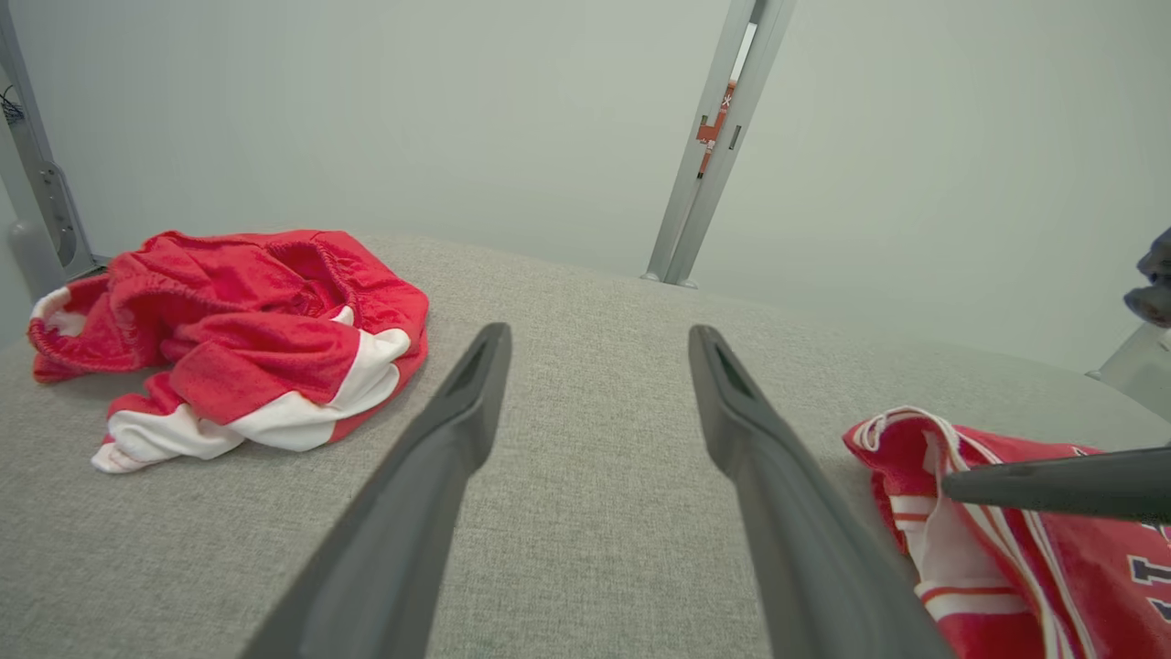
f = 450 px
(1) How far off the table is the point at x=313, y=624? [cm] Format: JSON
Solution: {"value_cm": 13.1}
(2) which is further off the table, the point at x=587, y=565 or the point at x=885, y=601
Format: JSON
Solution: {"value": "point at x=885, y=601"}
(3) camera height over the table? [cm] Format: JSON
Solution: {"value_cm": 19.3}
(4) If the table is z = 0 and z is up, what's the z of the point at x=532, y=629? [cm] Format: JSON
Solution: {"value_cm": 0.0}
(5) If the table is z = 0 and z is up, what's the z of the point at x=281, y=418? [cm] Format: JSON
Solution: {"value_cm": 2.6}
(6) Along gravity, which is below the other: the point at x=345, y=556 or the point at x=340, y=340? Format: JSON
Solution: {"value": "point at x=340, y=340"}
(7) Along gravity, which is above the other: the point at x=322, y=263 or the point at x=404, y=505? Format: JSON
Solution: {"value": "point at x=404, y=505"}
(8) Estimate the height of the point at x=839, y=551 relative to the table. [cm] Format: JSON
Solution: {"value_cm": 14.3}
